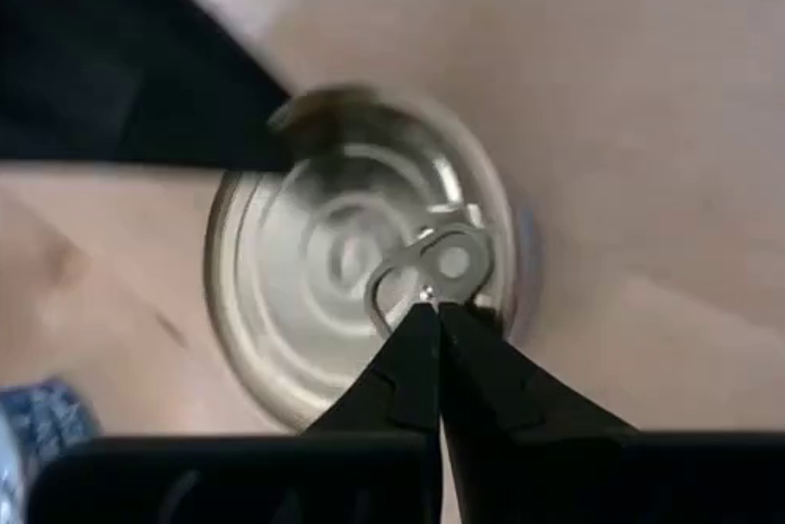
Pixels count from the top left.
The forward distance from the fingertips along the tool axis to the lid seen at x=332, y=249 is 3.9 cm.
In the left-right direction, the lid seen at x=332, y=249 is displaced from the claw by 2.8 cm to the left.
